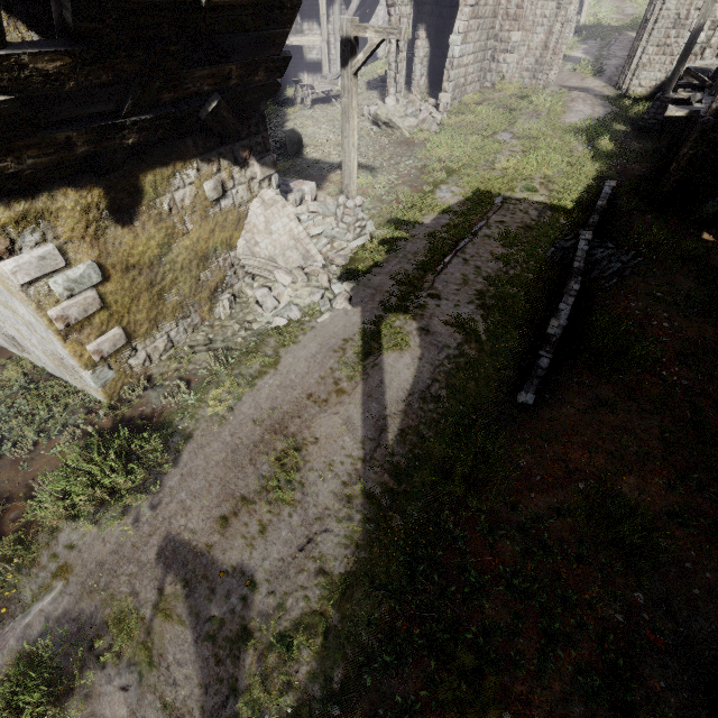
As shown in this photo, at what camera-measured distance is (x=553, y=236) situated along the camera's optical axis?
33.2ft

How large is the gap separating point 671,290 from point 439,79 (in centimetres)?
1982

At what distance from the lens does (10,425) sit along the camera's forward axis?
671cm

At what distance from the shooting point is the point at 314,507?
5.41 meters

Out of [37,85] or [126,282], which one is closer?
[37,85]

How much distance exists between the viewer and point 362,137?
53.9 ft

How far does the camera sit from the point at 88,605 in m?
4.66

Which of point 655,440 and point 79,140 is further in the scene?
point 655,440

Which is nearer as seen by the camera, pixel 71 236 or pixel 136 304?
pixel 71 236

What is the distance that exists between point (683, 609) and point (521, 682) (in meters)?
2.33

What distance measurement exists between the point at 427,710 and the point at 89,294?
7.48 m

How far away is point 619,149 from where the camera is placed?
45.1ft

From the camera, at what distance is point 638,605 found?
4570 millimetres

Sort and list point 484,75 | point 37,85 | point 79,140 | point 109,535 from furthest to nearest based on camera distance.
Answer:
1. point 484,75
2. point 109,535
3. point 79,140
4. point 37,85

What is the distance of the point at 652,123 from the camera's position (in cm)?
1447

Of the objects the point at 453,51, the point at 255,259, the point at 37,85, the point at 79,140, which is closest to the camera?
the point at 37,85

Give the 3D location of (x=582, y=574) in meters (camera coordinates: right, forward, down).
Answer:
(3.00, 4.81, 2.90)

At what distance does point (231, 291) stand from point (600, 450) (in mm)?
8425

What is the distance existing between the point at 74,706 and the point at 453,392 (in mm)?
6478

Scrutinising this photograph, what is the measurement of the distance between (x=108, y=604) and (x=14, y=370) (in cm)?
571

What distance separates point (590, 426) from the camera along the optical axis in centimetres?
628

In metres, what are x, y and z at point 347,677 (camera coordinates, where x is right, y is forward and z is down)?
(-0.14, 4.21, 3.73)

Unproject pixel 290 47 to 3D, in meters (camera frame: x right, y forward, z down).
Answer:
(-4.97, 25.84, -22.41)
